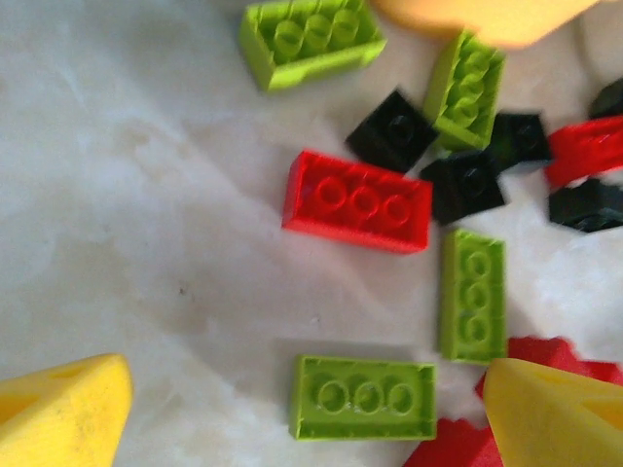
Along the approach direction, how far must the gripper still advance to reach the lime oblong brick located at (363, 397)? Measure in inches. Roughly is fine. 2 inches
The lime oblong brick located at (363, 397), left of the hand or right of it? Right
